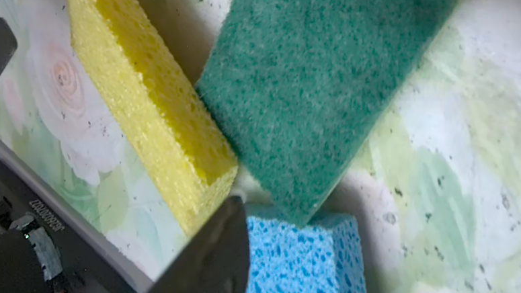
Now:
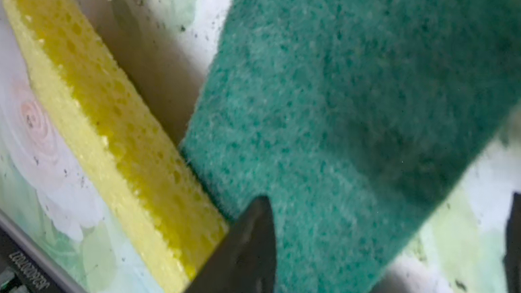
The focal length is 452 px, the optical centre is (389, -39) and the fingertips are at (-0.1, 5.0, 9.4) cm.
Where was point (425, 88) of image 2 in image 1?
[370, 32]
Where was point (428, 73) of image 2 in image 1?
[372, 22]
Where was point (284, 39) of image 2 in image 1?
[278, 0]
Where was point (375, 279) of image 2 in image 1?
[335, 178]
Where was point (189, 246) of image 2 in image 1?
[200, 155]
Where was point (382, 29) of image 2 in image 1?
out of view
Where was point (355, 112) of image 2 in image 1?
[324, 51]
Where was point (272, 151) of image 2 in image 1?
[265, 83]
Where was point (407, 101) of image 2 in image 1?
[358, 42]
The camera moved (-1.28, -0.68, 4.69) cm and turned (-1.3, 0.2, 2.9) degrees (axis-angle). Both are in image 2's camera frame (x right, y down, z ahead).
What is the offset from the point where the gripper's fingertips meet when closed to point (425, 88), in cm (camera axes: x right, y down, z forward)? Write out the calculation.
Same point in image 1: (370, 32)
Lens distortion: small
Without the rotation = (370, 32) rotated by (1.3, -0.2, -2.9) degrees = (372, 22)
Shift in y = 22 - 88 = -66 px
Pixels from centre = 22 - (-39) = 61 px
Depth = (focal length * move down - pixels from centre * move ahead) / shift = (452 * (-0.68) - 61 * 4.69) / (-66) = (-307.36 - 286.09) / (-66) = -593.45 / (-66) = 9.0 cm
Right of the camera = (x - centre x) * depth / focal length = (425 - 389) * 9.0 / 452 = 0.7 cm
Down from the camera = (y - centre y) * depth / focal length = (88 - (-39)) * 9.0 / 452 = 2.5 cm
From the fingertips = (right, down, depth) - fingertips = (0.7, 2.5, 9.0) - (-0.1, 5.0, 9.4) = (0.8, -2.5, -0.4) cm
Would closing now pinch that exact spot? no
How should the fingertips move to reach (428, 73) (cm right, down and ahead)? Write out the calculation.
Same point in image 1: (372, 22)
Lens distortion: small
Without the rotation = (372, 22) rotated by (1.3, -0.2, -2.9) degrees = (373, 12)
Shift in y = 12 - 73 = -61 px
Pixels from centre = 12 - (-39) = 51 px
Depth = (focal length * move down - pixels from centre * move ahead) / shift = (452 * (-0.68) - 51 * 4.69) / (-61) = (-307.36 - 239.19) / (-61) = -546.55 / (-61) = 9.0 cm
Right of the camera = (x - centre x) * depth / focal length = (428 - 389) * 9.0 / 452 = 0.8 cm
Down from the camera = (y - centre y) * depth / focal length = (73 - (-39)) * 9.0 / 452 = 2.2 cm
From the fingertips = (right, down, depth) - fingertips = (0.8, 2.2, 9.0) - (-0.1, 5.0, 9.4) = (0.9, -2.8, -0.4) cm
Would closing now pinch that exact spot? no
